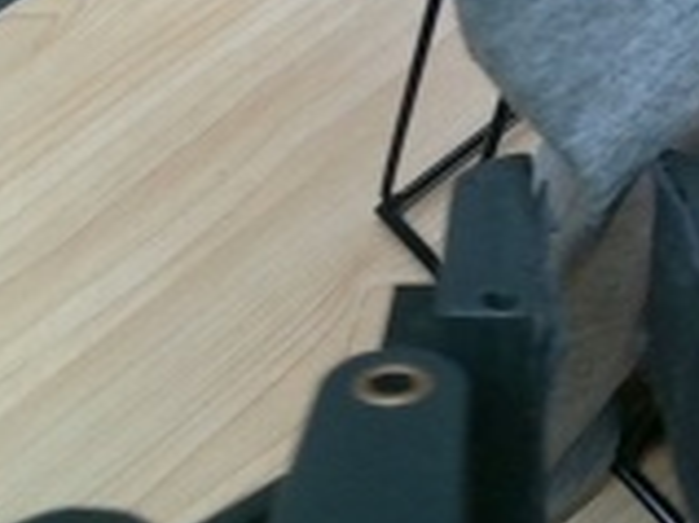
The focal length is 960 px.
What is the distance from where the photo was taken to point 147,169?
297mm

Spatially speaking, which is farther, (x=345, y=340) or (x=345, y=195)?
(x=345, y=195)

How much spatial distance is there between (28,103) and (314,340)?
0.439ft

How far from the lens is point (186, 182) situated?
0.291m

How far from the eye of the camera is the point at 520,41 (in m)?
0.095

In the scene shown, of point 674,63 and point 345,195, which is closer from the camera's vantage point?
point 674,63

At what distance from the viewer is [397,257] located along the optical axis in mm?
262

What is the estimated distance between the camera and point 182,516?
0.243 meters

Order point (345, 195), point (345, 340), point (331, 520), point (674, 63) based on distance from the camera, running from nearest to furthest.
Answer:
point (331, 520), point (674, 63), point (345, 340), point (345, 195)

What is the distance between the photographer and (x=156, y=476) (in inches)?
9.86

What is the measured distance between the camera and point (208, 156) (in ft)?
0.962

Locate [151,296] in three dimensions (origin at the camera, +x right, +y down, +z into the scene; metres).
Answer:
(-0.053, 0.009, 0.275)

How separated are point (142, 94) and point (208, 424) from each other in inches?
4.48

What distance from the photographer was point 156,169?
0.296m

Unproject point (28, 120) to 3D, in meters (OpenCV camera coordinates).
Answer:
(-0.099, -0.045, 0.317)

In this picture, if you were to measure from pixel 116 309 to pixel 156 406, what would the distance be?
0.033 metres

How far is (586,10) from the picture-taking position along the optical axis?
9.1cm

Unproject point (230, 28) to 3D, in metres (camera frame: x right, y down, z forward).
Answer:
(-0.038, -0.076, 0.316)

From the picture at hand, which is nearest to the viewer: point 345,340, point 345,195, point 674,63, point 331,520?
point 331,520

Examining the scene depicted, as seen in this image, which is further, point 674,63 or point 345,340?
point 345,340

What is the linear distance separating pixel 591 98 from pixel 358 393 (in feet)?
0.139

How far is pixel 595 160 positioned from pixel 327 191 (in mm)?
182
